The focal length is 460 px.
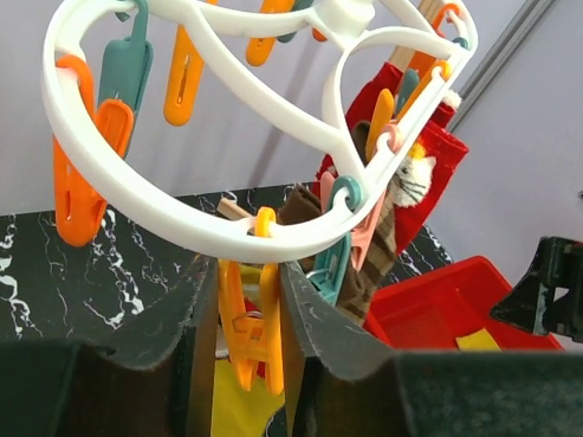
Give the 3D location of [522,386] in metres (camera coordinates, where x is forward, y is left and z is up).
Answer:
(0.033, -0.016, -0.012)

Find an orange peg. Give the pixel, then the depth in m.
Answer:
(251,334), 0.167 m

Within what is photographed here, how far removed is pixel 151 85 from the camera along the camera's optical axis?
55.4 centimetres

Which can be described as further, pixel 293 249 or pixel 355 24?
pixel 355 24

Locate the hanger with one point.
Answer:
[149, 218]

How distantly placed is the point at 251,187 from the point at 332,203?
65.0cm

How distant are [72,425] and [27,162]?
61.4 cm

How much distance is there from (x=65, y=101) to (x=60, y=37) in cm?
2.7

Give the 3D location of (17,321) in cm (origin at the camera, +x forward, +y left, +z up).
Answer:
(52.0, 32.4, -12.2)

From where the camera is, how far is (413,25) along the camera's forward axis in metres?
0.279

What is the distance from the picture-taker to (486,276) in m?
0.778

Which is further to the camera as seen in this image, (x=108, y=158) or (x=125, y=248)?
(x=125, y=248)

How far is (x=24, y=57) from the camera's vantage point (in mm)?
455

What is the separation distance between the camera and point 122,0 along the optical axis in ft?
0.551

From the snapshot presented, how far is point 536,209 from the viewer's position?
31.63 inches

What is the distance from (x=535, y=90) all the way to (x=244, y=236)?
793 mm

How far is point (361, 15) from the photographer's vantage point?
8.46 inches

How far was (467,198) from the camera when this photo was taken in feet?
2.974

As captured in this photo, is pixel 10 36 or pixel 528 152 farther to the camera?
pixel 528 152
